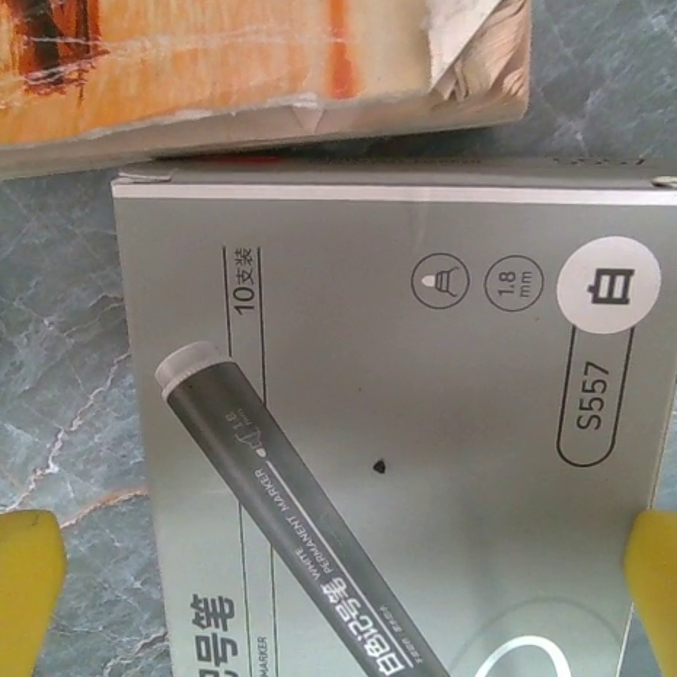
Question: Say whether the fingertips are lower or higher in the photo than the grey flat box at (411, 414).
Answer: The fingertips are lower in the photo.

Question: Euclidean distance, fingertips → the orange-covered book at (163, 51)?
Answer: Around 79 millimeters to the orange-covered book at (163, 51).

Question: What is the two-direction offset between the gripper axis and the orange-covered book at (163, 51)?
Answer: Shift 26 millimeters left and 72 millimeters up.

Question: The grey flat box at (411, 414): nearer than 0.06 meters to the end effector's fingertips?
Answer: yes

